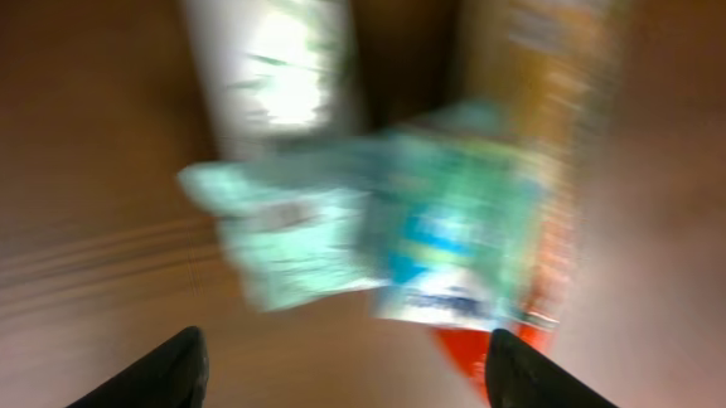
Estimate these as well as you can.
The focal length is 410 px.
**Question:** how much behind the surface at (402, 58) is the surface at (416, 336)
Answer in m. No need to be exact.
**Answer:** 0.07 m.

**Question:** camera to the surface at (537, 258) distance pls
Answer in m. No need to be exact.
**Answer:** 0.19 m.

**Question:** I'd like the distance from the camera to the surface at (430, 106). Answer in m. No need to be exact.
**Answer:** 0.22 m.

**Question:** i need the depth for the surface at (15, 59)
Answer in m. No need to be exact.
**Answer:** 0.19 m.

**Question:** Compute the depth of the surface at (456, 29) in camera coordinates. Answer in m. No need to be exact.
**Answer:** 0.20 m.

**Question:** Tell me the distance from the viewpoint to the surface at (659, 205). Answer in m. No need to be exact.
**Answer:** 0.26 m.

**Question:** What distance separates the surface at (456, 29) from the surface at (15, 59), in m? No need to be exact.
**Answer:** 0.21 m.

